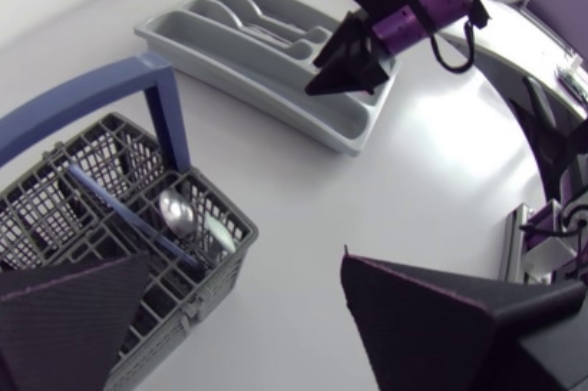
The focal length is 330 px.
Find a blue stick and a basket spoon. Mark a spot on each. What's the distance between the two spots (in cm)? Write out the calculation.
Blue stick: pixel (124, 212), depth ≈ 17.8 cm
Basket spoon: pixel (181, 212), depth ≈ 17.1 cm
Difference in the image plane ≈ 3.6 cm
Depth difference = 17.8 − 17.1 = 0.7 cm
Total distance = √(difference in the image plane² + depth difference²) = √(3.6² + 0.7²) = 3.7 cm
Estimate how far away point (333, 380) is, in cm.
24.5
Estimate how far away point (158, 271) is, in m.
0.176
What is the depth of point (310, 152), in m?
0.393
